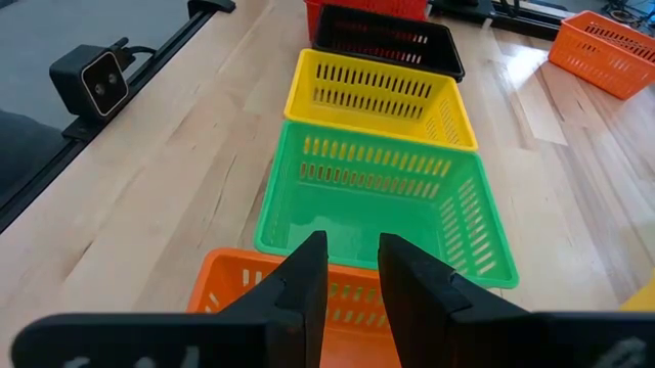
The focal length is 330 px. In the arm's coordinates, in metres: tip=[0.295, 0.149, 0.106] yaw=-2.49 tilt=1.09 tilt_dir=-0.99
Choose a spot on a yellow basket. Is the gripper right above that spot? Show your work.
Yellow basket: at (358, 95)
Where the gripper would land: (313, 352)
Error right in the picture ≈ 0.037 m
Error up in the picture ≈ 0.235 m
Picture right, in the arm's axes = (cos(yaw), sin(yaw)) = (cos(-2.49), sin(-2.49)) = (-0.795, -0.606)
Picture up, in the arm's axes = (-sin(yaw), cos(yaw)) = (0.606, -0.795)
Move = error right × picture right + error up × picture up = 0.037 × (-0.795, -0.606) + 0.235 × (0.606, -0.795) = (0.113, -0.209) m
New position = tip + move = (0.295, 0.149) + (0.113, -0.209) = (0.408, -0.060) m
Length of the move = √(0.113² + (-0.209)²) = 0.238 m
Lined up (within 0.02 m)? 0.238 ≥ 0.02, so no
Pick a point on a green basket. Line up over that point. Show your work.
Green basket: at (360, 185)
Where the gripper would land: (313, 352)
Error right in the picture ≈ 0.035 m
Error up in the picture ≈ 0.129 m
Picture right, in the arm's axes = (cos(yaw), sin(yaw)) = (cos(-2.49), sin(-2.49)) = (-0.795, -0.606)
Picture up, in the arm's axes = (-sin(yaw), cos(yaw)) = (0.606, -0.795)
Move = error right × picture right + error up × picture up = 0.035 × (-0.795, -0.606) + 0.129 × (0.606, -0.795) = (0.050, -0.124) m
New position = tip + move = (0.295, 0.149) + (0.050, -0.124) = (0.345, 0.025) m
Length of the move = √(0.050² + (-0.124)²) = 0.134 m
Already lined up (within 0.02 m)? 0.134 ≥ 0.02, so no
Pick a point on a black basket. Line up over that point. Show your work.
Black basket: at (410, 44)
Where the gripper would land: (313, 352)
Error right in the picture ≈ 0.107 m
Error up in the picture ≈ 0.341 m
Picture right, in the arm's axes = (cos(yaw), sin(yaw)) = (cos(-2.49), sin(-2.49)) = (-0.795, -0.606)
Picture up, in the arm's axes = (-sin(yaw), cos(yaw)) = (0.606, -0.795)
Move = error right × picture right + error up × picture up = 0.107 × (-0.795, -0.606) + 0.341 × (0.606, -0.795) = (0.122, -0.336) m
New position = tip + move = (0.295, 0.149) + (0.122, -0.336) = (0.417, -0.187) m
Length of the move = √(0.122² + (-0.336)²) = 0.357 m
Already lined up (within 0.02 m)? 0.357 ≥ 0.02, so no
